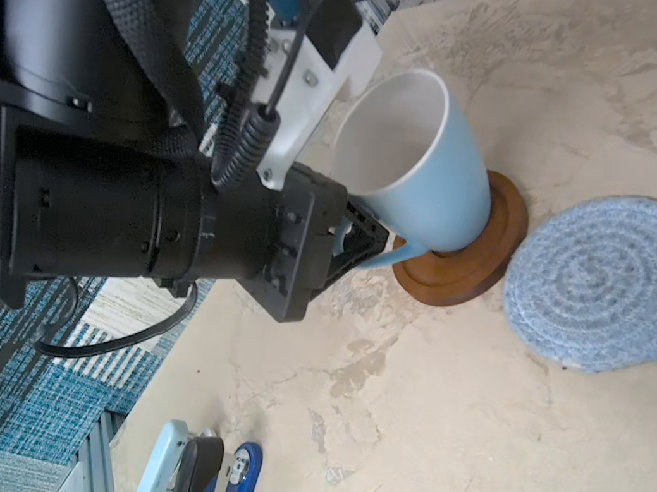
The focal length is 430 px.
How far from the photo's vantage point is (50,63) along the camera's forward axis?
13.3 cm

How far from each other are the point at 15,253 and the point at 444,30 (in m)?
0.496

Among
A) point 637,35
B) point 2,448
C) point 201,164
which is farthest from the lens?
point 2,448

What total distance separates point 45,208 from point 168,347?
57.4cm

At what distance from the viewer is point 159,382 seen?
1.871 ft

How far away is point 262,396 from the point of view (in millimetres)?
407

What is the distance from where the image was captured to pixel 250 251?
0.677ft

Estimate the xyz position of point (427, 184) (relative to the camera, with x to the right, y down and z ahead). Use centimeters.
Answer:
(5.9, -3.3, 25.8)

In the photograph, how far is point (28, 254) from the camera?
15.0 centimetres

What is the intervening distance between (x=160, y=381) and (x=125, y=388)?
0.135 metres

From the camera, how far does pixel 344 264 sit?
0.866ft

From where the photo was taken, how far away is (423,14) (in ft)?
1.867

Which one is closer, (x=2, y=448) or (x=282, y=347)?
(x=282, y=347)

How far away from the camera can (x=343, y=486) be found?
0.966 feet

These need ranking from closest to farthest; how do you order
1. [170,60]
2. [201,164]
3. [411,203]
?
[170,60]
[201,164]
[411,203]

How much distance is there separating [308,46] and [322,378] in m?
0.251

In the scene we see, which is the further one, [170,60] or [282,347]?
[282,347]

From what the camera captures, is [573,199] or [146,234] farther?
[573,199]

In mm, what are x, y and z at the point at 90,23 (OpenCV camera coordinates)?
(-68, -59, 131)

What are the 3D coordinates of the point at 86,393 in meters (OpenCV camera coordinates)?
(-0.366, 0.212, 0.633)

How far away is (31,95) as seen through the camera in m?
0.137

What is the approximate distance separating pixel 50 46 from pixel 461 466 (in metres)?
0.267

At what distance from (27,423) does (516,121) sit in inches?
28.38
